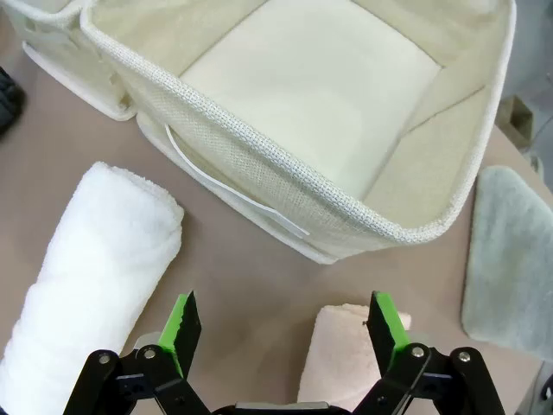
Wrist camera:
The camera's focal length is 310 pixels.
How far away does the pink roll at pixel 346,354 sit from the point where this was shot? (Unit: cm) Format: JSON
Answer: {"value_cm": 18.8}
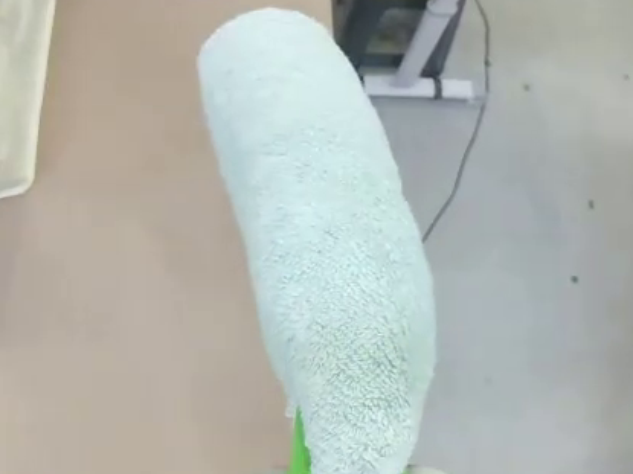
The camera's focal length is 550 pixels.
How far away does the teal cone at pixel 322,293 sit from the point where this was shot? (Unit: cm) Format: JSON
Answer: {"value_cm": 11.8}
